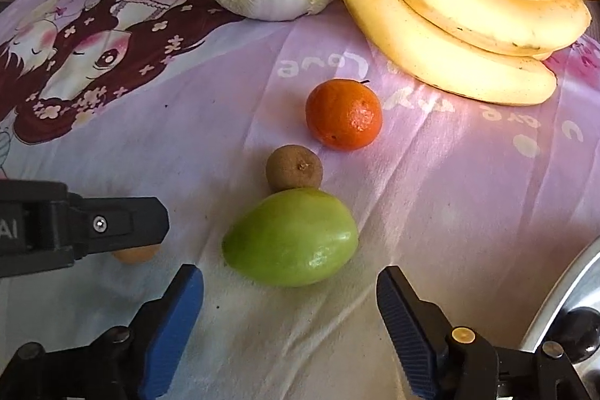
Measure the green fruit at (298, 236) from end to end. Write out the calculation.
Actual size: about 4.6 cm
Opposite edges: (249, 277), (341, 202)
Size in the image = sqrt((341 - 249)^2 + (277 - 202)^2) = 119 px
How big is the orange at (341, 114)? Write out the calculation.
Actual size: about 3.6 cm
Opposite edges: (305, 114), (382, 114)
Size in the image = 382 - 305 = 77 px
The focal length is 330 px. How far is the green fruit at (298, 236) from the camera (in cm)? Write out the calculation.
Depth = focal length * actual size / size in the image = 330 * 4.6 / 119 = 12.8 cm
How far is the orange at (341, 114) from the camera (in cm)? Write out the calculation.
Depth = focal length * actual size / size in the image = 330 * 3.6 / 77 = 15.4 cm
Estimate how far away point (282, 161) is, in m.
0.143
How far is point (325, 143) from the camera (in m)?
0.161
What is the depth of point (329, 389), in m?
0.113
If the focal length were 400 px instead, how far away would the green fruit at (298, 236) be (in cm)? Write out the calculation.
Depth = focal length * actual size / size in the image = 400 * 4.6 / 119 = 15.5 cm
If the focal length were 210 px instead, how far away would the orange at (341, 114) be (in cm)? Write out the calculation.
Depth = focal length * actual size / size in the image = 210 * 3.6 / 77 = 9.8 cm
